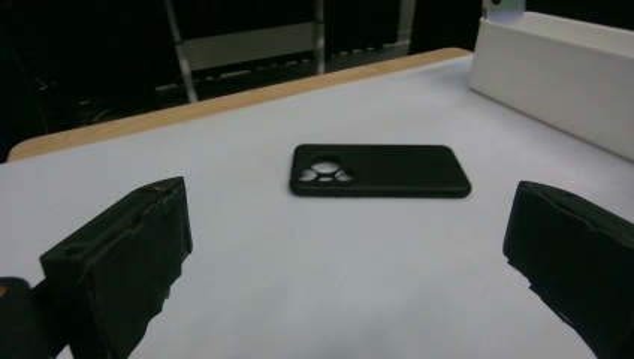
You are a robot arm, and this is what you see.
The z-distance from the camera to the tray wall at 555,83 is 36.5 centimeters.
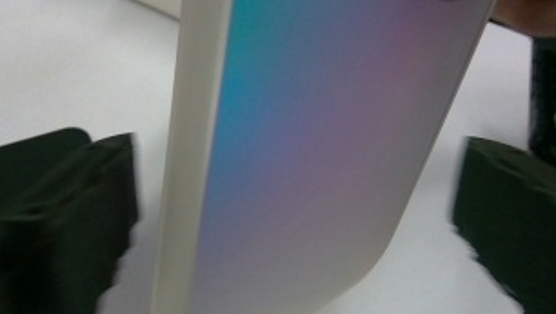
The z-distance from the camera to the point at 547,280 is 7.6 centimeters.
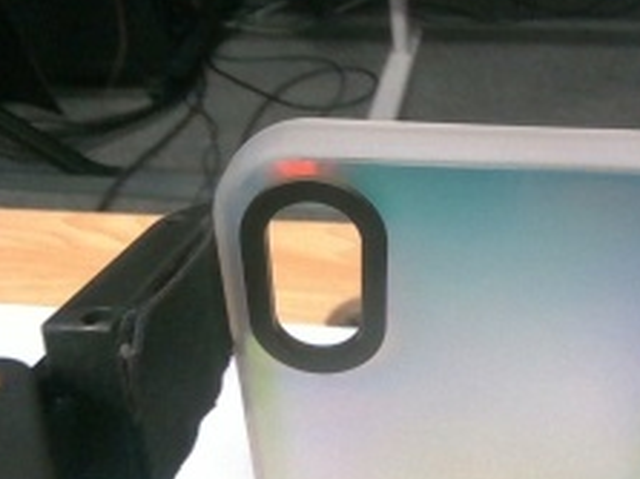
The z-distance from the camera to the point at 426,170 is 6.9 centimeters.
